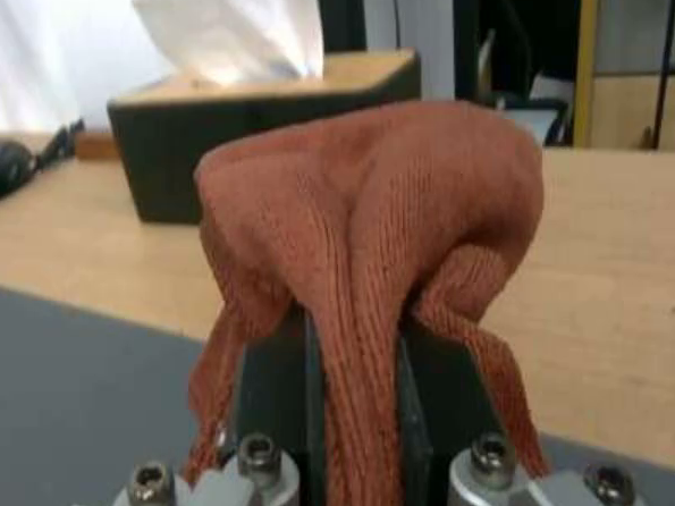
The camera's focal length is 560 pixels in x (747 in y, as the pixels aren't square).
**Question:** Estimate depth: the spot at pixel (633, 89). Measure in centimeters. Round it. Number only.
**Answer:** 211

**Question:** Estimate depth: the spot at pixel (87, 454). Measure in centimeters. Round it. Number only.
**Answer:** 27

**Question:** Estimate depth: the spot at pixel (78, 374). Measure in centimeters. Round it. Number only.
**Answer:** 32

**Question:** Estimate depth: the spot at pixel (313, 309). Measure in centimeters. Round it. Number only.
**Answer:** 12

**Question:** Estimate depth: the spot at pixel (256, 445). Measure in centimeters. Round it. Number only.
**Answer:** 9

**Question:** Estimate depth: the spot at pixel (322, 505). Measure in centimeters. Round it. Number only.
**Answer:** 10

